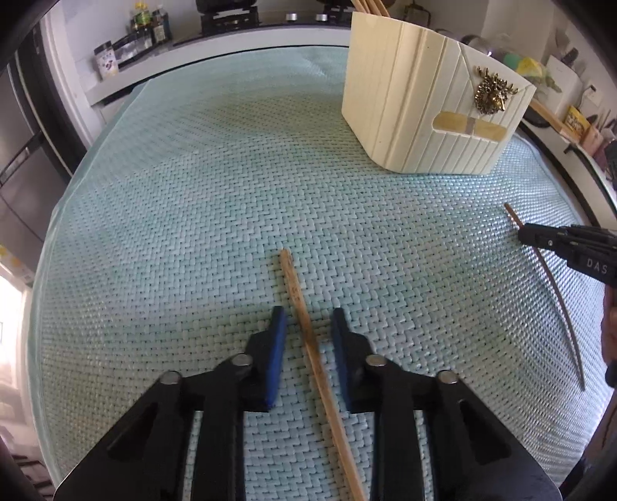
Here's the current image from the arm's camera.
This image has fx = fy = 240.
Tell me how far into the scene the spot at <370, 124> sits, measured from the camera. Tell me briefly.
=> Estimated at 17.7 cm.
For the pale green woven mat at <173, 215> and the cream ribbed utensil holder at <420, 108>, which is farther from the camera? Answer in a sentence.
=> The farther one is the pale green woven mat.
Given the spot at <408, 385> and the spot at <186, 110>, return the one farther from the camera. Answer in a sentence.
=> The more distant is the spot at <186, 110>.
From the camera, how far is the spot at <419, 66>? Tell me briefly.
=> Roughly 10.1 cm from the viewpoint.
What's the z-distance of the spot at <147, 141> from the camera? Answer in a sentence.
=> Its depth is about 21.5 cm.
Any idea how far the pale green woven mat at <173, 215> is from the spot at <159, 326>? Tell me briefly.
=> Looks like 8.5 cm.
